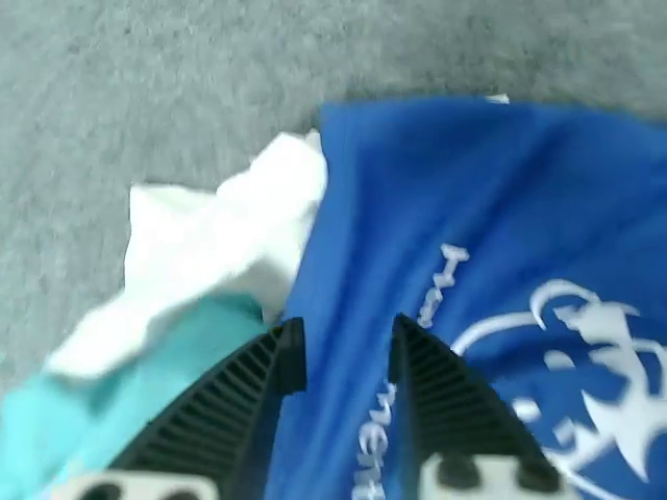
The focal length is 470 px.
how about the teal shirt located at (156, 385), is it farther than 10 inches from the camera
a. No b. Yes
a
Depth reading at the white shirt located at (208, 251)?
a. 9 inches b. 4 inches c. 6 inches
a
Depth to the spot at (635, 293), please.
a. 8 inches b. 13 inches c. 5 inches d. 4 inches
a
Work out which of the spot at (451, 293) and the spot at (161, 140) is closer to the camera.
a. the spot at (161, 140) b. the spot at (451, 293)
b
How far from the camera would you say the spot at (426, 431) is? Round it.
3 inches
